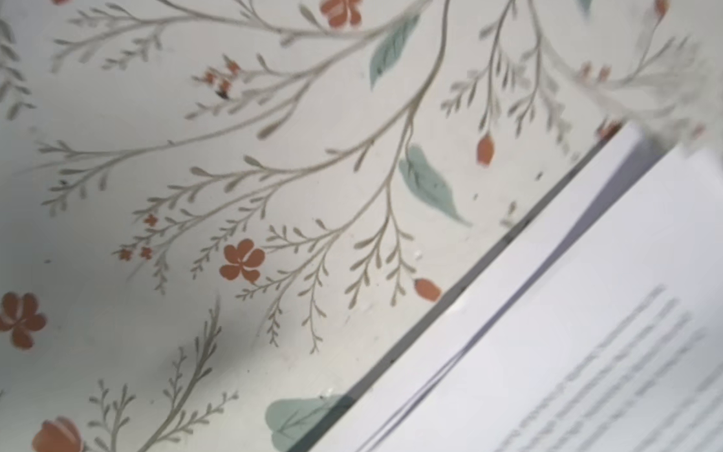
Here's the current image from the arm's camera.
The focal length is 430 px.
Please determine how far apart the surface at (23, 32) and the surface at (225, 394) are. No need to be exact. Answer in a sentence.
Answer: The direct distance between the surface at (23, 32) and the surface at (225, 394) works out to 13 cm.
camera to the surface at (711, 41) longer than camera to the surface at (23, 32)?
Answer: Yes
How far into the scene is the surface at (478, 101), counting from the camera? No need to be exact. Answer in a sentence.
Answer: The picture puts the surface at (478, 101) at a depth of 17 cm.
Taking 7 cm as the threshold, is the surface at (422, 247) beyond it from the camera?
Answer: Yes
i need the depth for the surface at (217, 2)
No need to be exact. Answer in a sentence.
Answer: The depth of the surface at (217, 2) is 15 cm.
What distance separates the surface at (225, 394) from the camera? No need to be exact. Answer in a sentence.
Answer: The distance from the camera to the surface at (225, 394) is 13 cm.
